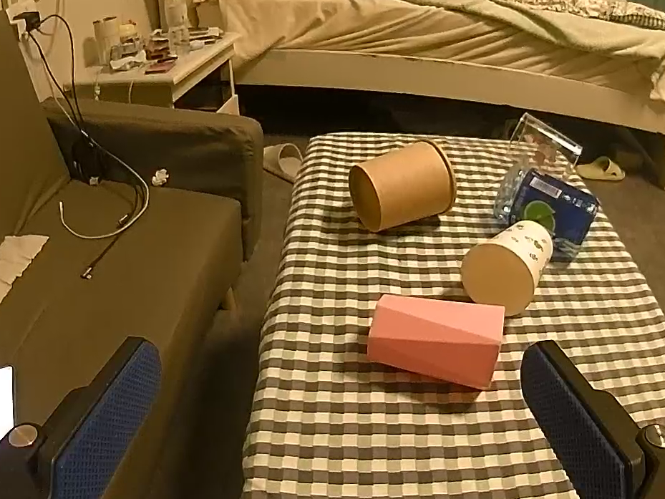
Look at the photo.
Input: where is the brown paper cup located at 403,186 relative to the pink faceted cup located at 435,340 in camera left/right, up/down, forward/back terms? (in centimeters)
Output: Left 0.4cm, then up 11.7cm, then forward 13.6cm
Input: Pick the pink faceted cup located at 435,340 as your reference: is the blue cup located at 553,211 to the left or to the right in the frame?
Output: Right
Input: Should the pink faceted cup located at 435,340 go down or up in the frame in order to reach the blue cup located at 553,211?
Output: Up
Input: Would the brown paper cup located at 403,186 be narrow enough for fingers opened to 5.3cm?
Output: No
